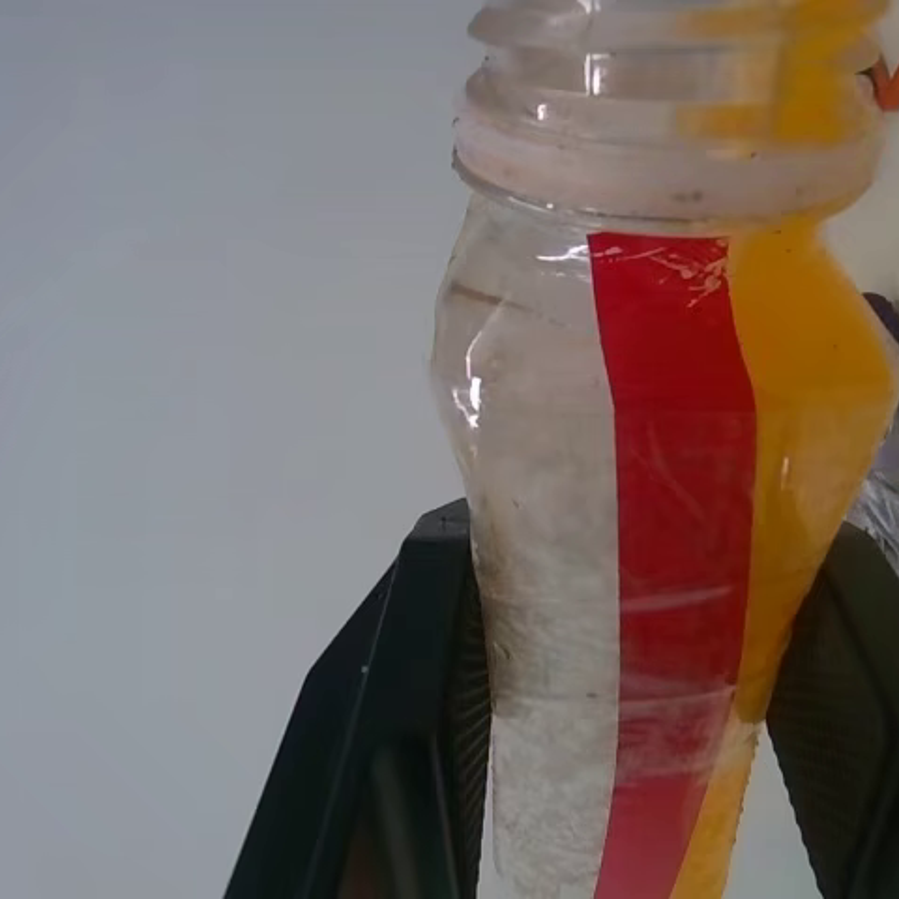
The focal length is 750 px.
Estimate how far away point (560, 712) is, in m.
0.078
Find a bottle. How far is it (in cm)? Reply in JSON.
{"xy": [665, 379], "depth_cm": 5.9}
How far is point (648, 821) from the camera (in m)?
0.090
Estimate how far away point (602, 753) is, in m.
0.081
